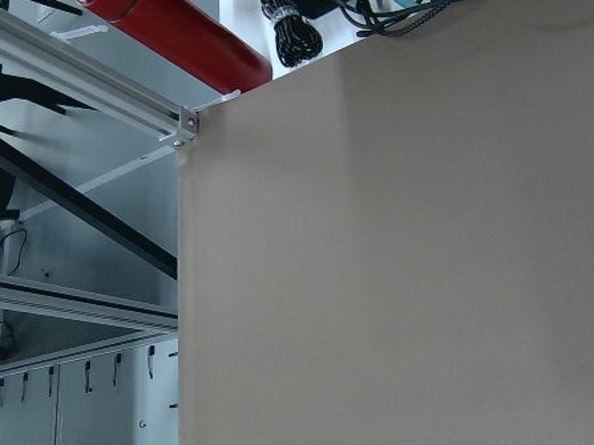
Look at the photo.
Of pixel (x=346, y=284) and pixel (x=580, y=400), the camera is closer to pixel (x=580, y=400).
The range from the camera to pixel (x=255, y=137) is 666 mm.
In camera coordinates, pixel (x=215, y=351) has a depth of 610 mm.
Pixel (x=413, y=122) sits 531 mm from the camera.
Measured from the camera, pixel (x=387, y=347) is 491 mm away.
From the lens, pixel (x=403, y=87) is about 548 mm away.
